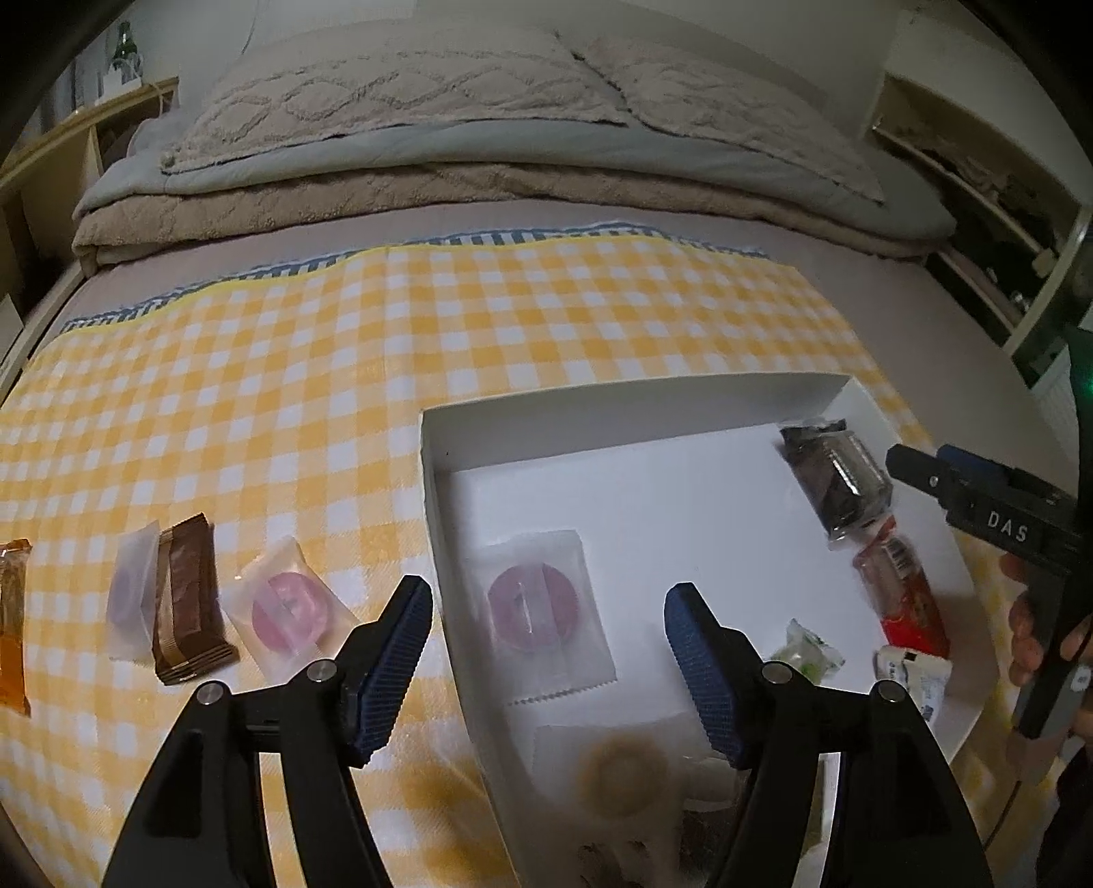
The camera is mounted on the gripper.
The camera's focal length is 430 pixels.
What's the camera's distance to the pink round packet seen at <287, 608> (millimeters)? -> About 163 mm from the camera.
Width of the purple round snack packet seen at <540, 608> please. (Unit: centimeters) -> About 4.8 cm.
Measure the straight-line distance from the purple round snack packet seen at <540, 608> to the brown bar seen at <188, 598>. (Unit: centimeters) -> It comes to 17.4 cm.
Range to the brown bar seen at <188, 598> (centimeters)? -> The brown bar seen at <188, 598> sits about 15.1 cm away.
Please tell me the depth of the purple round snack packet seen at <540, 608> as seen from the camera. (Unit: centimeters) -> Roughly 17.7 cm from the viewpoint.
